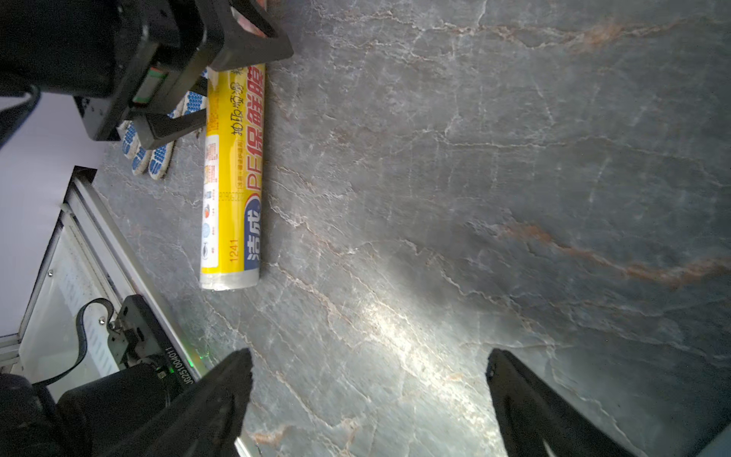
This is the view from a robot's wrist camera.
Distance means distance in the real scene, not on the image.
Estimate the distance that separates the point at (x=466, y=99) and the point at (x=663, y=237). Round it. about 11 centimetres
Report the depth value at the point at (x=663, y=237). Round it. about 12 centimetres
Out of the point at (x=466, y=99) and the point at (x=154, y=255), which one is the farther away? the point at (x=154, y=255)
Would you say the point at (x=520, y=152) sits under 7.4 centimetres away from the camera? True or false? false
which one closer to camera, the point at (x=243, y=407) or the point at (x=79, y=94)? the point at (x=243, y=407)
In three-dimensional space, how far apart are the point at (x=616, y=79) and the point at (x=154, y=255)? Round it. about 39 centimetres
